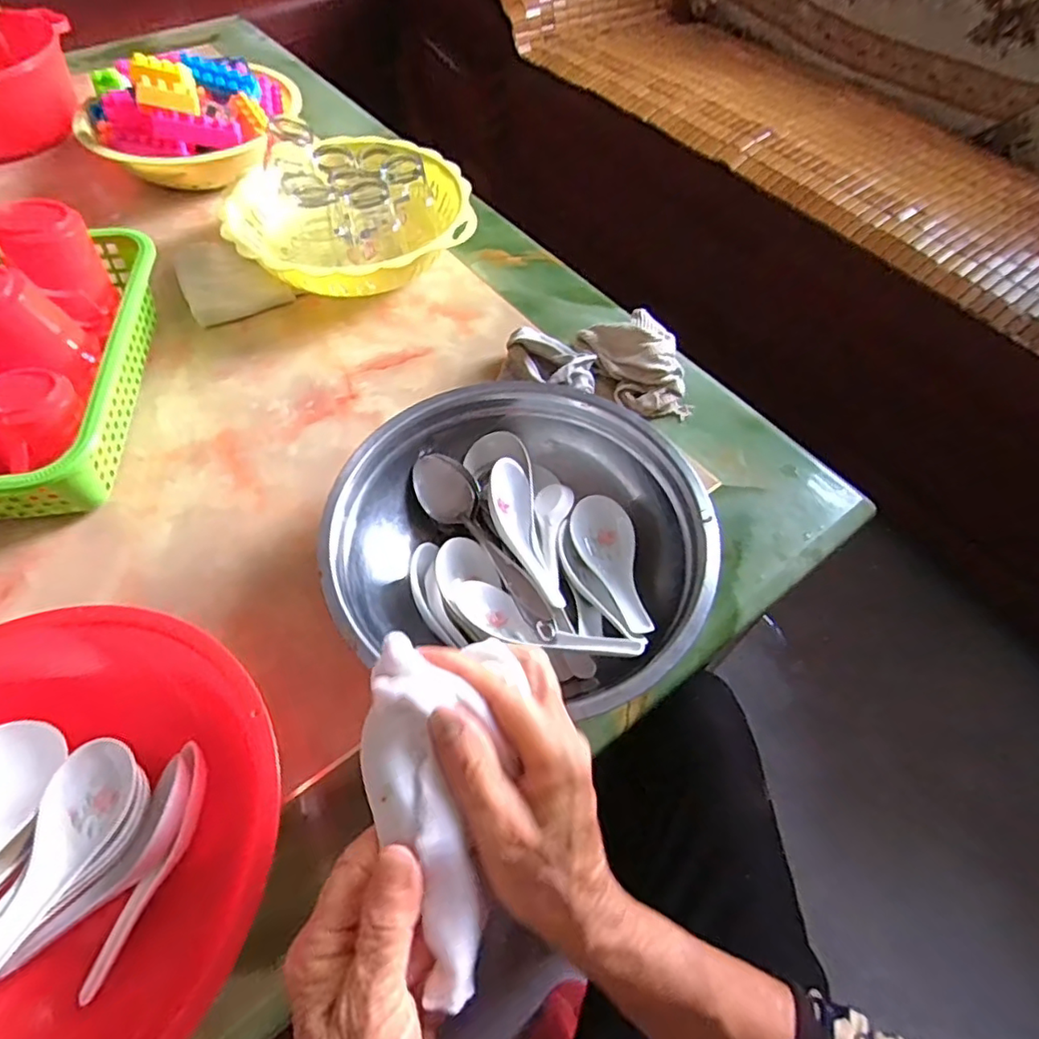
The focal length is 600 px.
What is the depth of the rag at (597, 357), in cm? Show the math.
Endpoints: (504, 370), (684, 372)
Actual span ≈ 16.6 cm
Apparent span = √((684 - 504)² + (372 - 370)²) = 180 px
Distance = focal length · actual span / apparent span = 600 · 16.6 / 180 = 55.3 cm
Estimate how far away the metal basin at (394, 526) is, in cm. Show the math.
Endpoints: (318, 549), (722, 549)
Actual span ≈ 29.7 cm
Apparent span = 722 - 318 = 404 px
Distance = focal length · actual span / apparent span = 600 · 29.7 / 404 = 44.1 cm
